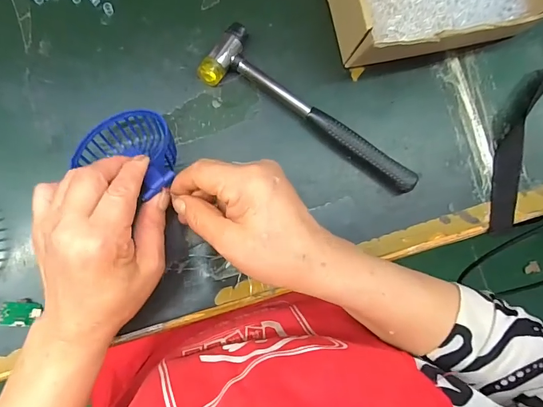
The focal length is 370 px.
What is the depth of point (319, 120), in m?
0.352
